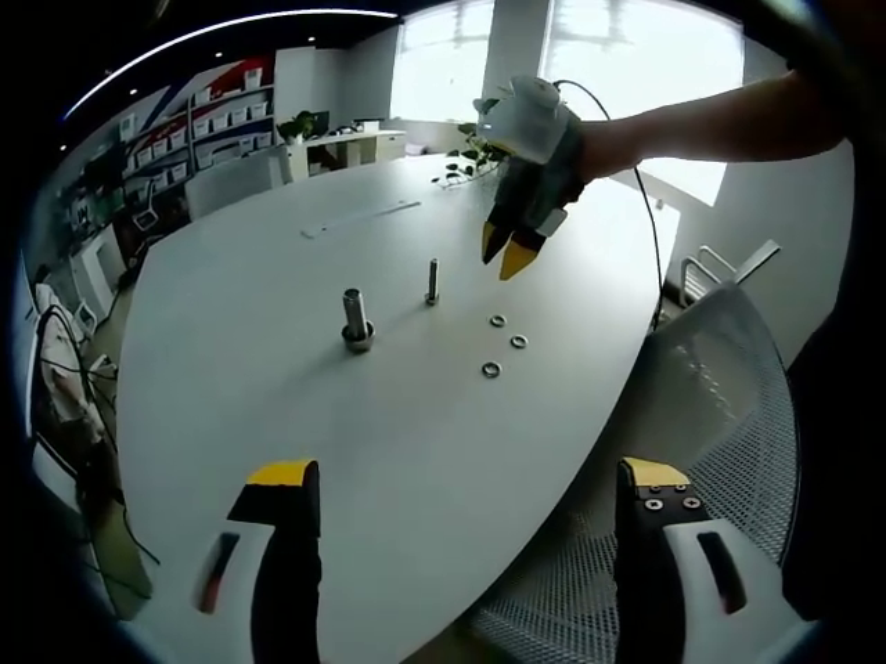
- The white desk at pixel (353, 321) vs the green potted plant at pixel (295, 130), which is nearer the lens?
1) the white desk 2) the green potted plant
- 1) the white desk
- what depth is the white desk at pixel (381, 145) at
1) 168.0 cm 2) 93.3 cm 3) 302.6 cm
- 3) 302.6 cm
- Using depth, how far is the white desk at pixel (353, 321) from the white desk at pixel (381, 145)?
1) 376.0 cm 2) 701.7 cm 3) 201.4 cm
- 1) 376.0 cm
